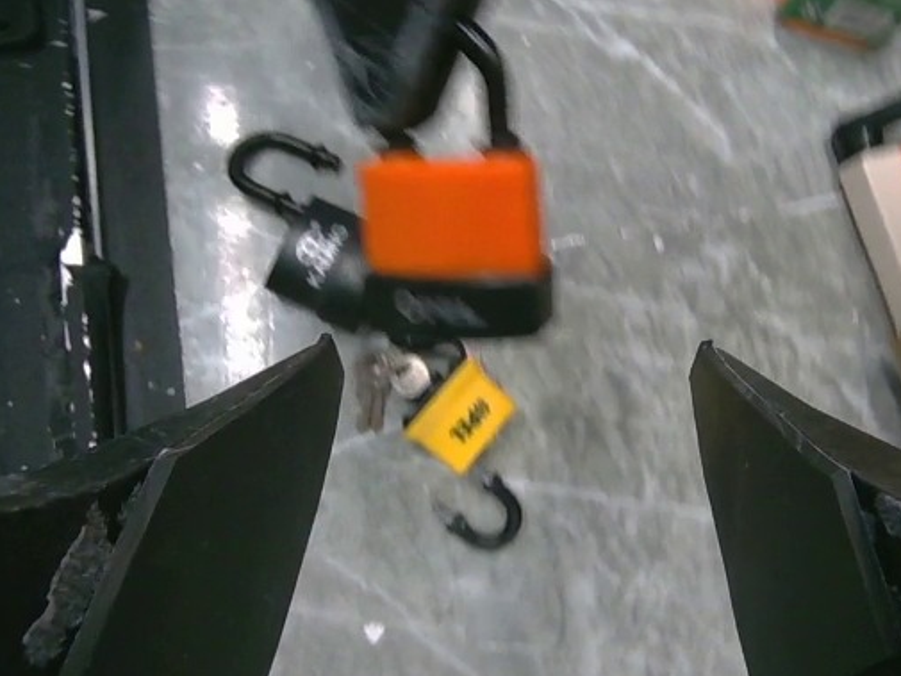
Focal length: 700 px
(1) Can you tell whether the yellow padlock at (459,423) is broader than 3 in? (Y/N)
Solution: N
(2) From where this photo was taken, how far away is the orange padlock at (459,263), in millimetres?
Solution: About 157 mm from the camera.
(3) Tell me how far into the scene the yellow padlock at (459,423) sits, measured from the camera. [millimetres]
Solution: The yellow padlock at (459,423) sits about 329 mm away.
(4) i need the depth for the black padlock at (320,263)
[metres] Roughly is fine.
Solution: Maybe 0.34 m.
